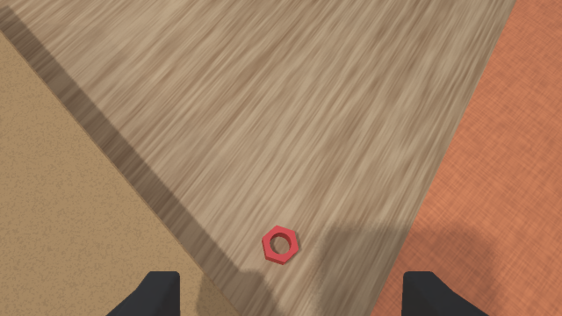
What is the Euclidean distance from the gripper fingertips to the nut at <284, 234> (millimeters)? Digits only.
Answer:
80
